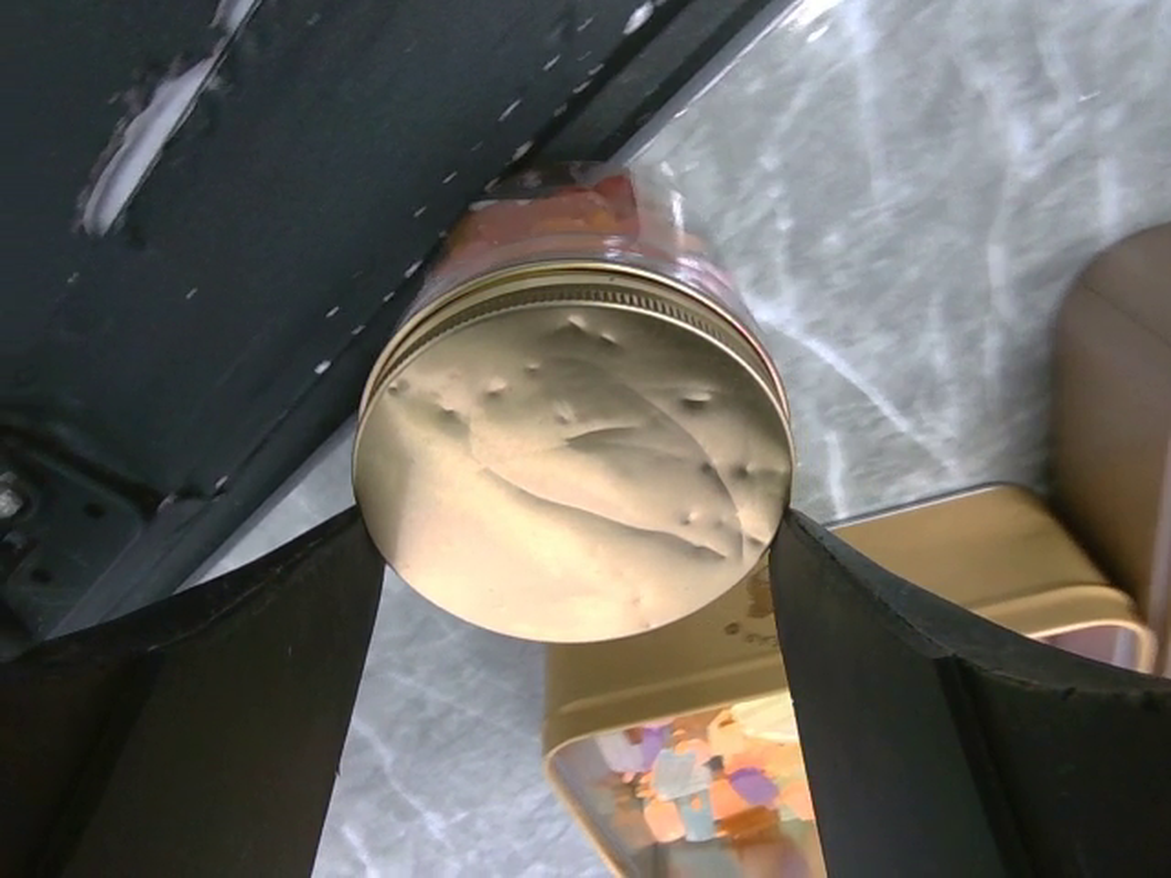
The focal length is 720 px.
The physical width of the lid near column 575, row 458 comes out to 8 cm.
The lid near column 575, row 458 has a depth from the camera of 13 cm.
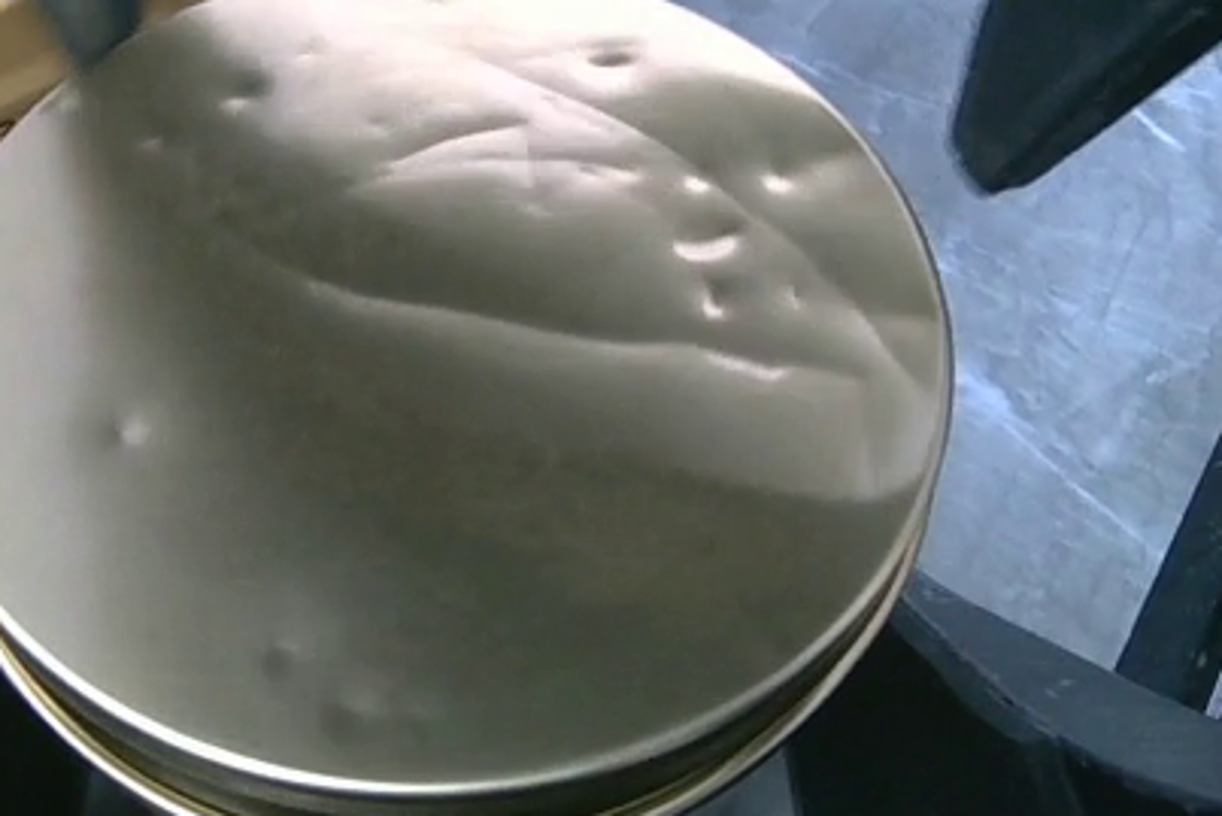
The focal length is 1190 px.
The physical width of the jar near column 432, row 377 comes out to 8 cm.
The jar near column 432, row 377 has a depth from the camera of 9 cm.
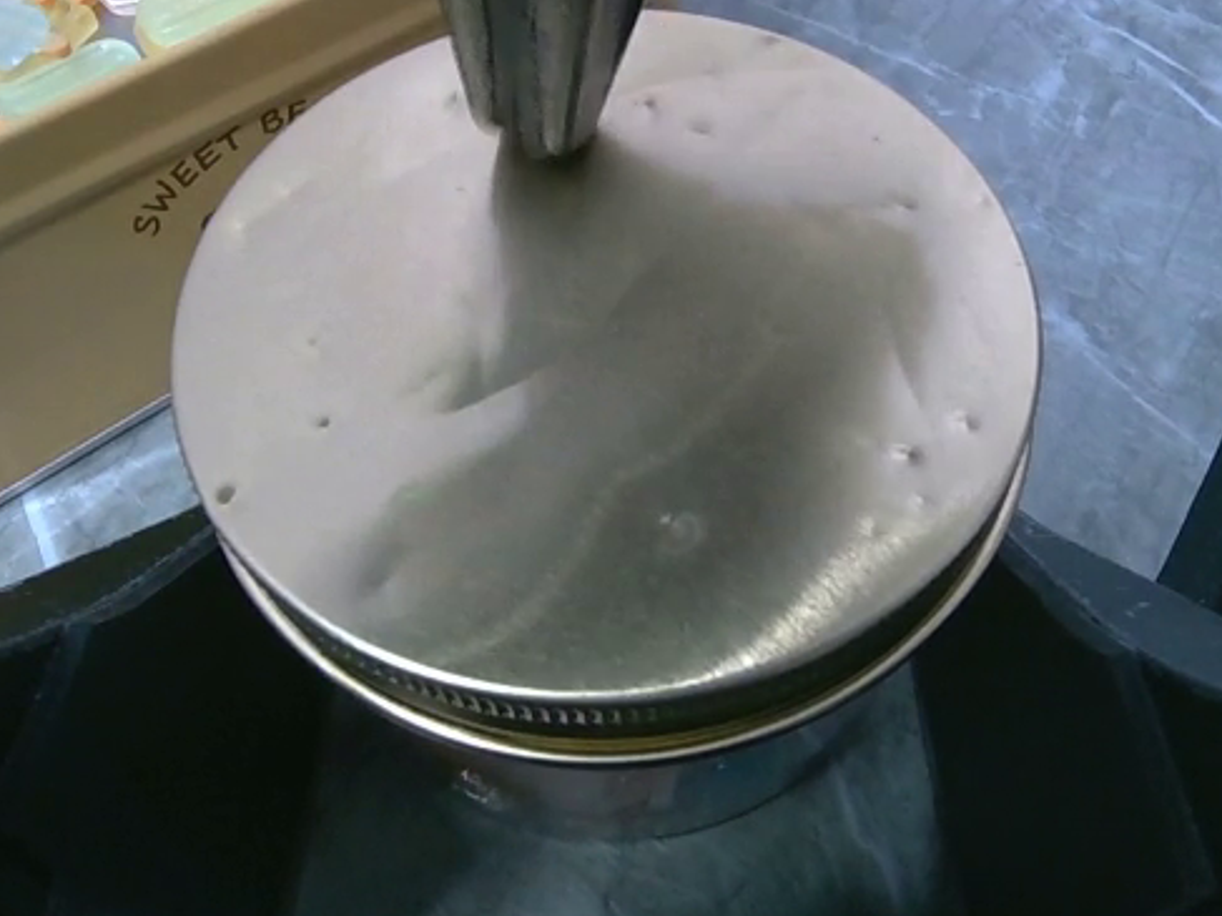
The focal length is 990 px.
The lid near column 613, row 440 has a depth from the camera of 8 cm.
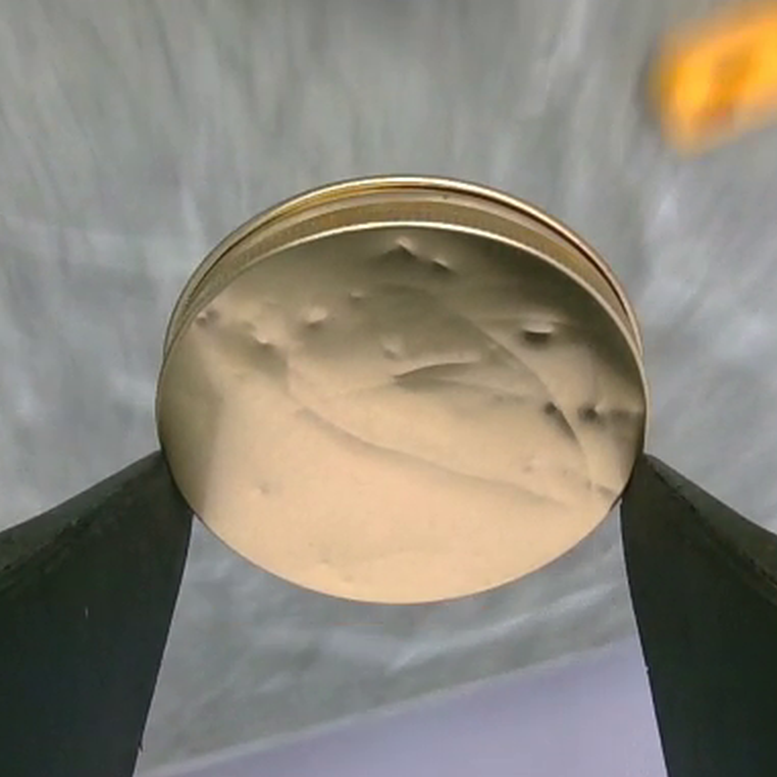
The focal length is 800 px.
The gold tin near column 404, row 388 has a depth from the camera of 13 cm.
